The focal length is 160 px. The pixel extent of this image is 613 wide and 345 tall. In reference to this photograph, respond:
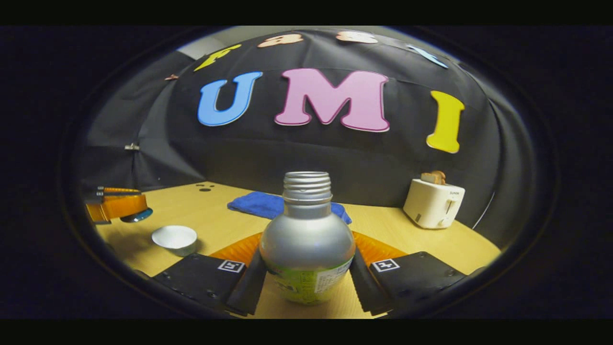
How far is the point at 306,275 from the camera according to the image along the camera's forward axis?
0.278 feet

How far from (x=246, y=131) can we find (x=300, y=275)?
551 millimetres

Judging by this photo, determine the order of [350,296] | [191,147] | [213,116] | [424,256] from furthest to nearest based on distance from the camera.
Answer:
[191,147] > [213,116] > [350,296] > [424,256]

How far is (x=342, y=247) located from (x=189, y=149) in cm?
81.5

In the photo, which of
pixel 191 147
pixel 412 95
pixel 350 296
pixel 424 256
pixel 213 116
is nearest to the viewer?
pixel 424 256

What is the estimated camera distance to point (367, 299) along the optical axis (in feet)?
0.203

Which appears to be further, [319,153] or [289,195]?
[319,153]

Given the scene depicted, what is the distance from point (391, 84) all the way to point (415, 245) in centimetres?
53.4

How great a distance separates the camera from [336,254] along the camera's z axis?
0.286 ft

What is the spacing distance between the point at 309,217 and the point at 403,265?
69 millimetres

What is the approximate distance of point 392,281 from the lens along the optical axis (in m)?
0.056

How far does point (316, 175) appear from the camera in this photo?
9.6 cm

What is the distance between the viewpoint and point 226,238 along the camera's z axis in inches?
10.70

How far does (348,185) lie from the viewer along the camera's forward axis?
518 mm

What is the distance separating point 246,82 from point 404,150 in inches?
24.25

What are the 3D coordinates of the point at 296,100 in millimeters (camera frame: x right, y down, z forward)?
(-19, -310, 427)

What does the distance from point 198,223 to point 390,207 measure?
0.614 meters

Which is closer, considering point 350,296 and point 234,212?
point 350,296

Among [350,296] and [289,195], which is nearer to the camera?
[289,195]

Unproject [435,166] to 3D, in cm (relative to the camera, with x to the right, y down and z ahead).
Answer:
(46.8, -8.6, 40.1)

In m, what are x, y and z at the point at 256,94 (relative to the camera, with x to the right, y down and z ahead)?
(-0.158, -0.369, 0.441)

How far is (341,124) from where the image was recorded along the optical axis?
1.413 ft

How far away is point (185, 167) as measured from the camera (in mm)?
627
